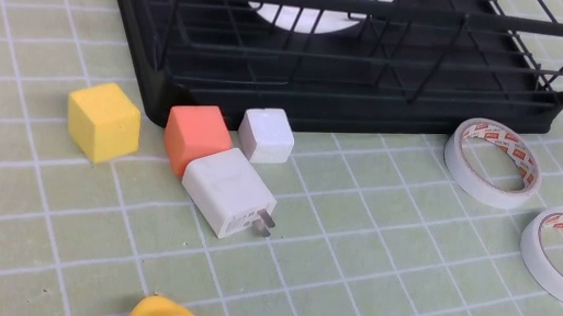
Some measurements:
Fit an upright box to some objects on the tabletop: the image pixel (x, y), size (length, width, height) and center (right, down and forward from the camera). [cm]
1. yellow cube: [103, 122]; [4.0, 3.6, 3.7]; [-12.3, -2.0, 47.6] cm
2. white power adapter: [225, 188]; [6.5, 4.5, 2.7]; [-3.6, 3.2, 47.4] cm
3. orange cube: [191, 133]; [3.9, 3.9, 3.5]; [-6.3, -0.9, 49.5] cm
4. white cube: [266, 135]; [3.6, 3.5, 2.6]; [-1.4, -1.3, 52.8] cm

